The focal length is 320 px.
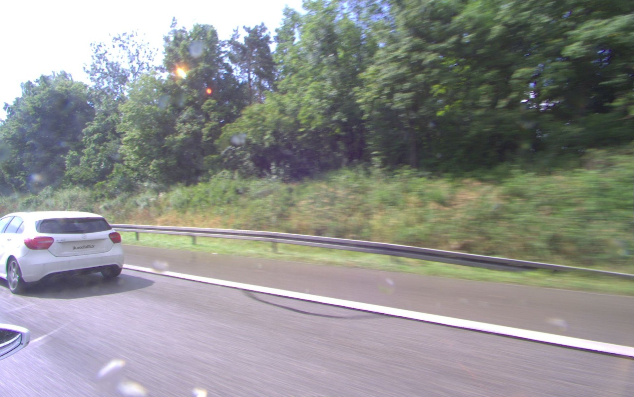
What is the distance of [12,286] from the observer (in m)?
6.19

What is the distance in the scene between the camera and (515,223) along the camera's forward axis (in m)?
9.08

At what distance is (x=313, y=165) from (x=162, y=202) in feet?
34.4

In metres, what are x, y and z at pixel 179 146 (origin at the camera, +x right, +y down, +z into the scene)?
(-9.89, -4.00, 23.28)

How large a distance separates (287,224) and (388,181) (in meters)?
5.35

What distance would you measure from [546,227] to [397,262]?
4457 millimetres

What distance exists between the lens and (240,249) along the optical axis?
1114 cm

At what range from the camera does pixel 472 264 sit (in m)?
7.29

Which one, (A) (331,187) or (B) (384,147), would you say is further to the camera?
(B) (384,147)

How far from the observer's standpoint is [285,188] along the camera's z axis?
56.1 ft

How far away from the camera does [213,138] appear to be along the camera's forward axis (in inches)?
930

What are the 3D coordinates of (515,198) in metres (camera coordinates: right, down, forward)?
(6.33, -0.20, 10.37)

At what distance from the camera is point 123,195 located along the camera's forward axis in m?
24.2

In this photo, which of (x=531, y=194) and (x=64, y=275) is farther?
(x=531, y=194)

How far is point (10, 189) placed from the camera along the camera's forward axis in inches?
1726

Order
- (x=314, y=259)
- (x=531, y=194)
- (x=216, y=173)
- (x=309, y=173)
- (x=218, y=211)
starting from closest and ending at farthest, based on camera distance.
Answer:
(x=314, y=259)
(x=531, y=194)
(x=218, y=211)
(x=309, y=173)
(x=216, y=173)

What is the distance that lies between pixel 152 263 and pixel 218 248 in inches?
112

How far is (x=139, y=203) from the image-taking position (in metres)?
22.5

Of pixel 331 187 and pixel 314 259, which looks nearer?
pixel 314 259

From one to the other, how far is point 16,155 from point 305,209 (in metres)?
39.6

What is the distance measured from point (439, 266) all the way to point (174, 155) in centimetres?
2144

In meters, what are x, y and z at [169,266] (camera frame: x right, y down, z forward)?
(-3.86, 1.55, 8.49)

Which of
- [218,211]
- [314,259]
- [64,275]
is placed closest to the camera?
[64,275]
